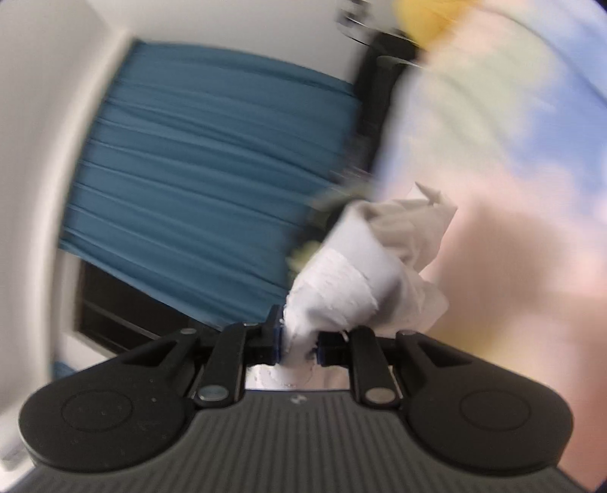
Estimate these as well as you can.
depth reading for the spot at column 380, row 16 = 89 cm
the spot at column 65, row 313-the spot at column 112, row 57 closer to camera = the spot at column 112, row 57
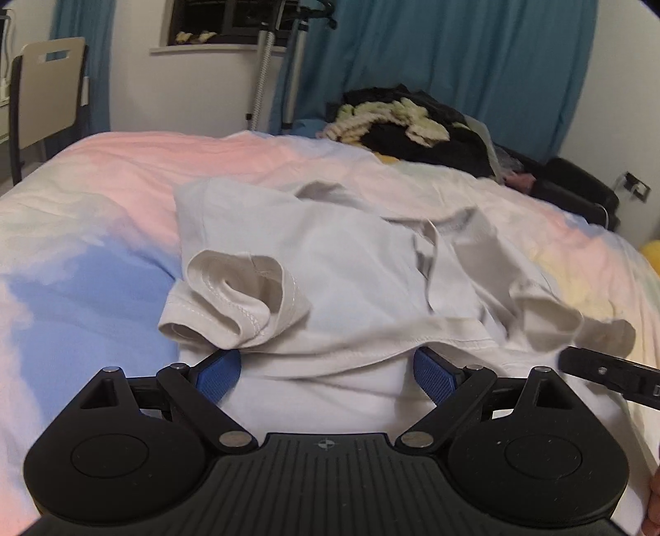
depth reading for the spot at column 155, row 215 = 25 cm
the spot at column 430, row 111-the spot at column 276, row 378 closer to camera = the spot at column 276, row 378
